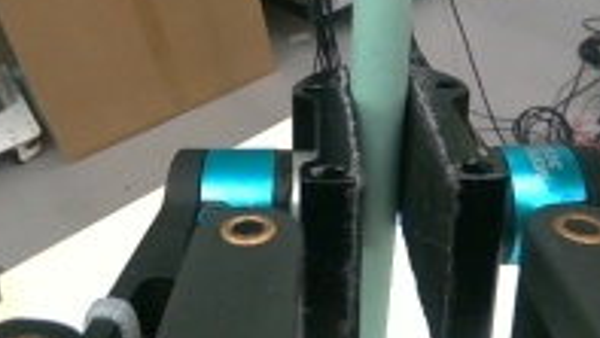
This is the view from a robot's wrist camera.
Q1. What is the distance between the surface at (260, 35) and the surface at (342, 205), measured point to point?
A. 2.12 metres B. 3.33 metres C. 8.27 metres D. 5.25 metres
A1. A

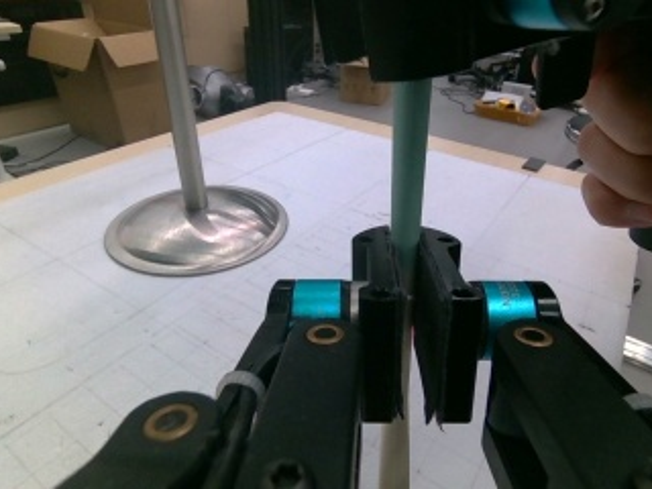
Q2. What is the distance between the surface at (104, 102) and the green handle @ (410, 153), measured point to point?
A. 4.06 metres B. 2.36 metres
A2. B

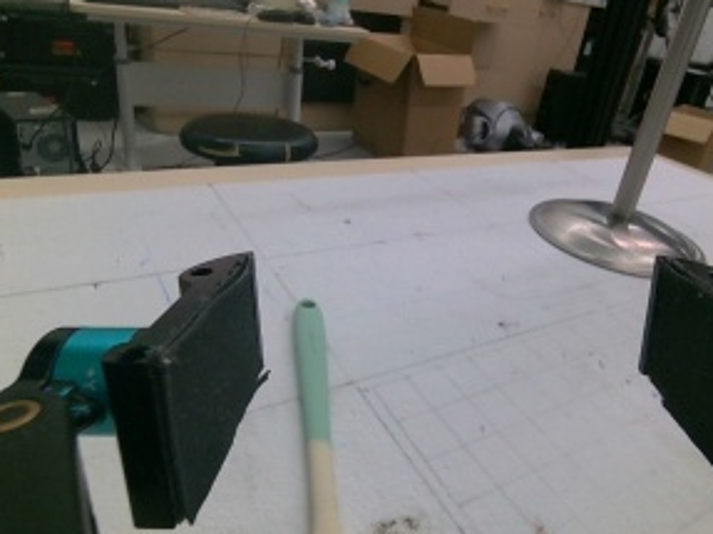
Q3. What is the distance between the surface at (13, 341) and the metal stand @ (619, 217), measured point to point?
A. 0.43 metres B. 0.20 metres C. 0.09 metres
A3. A

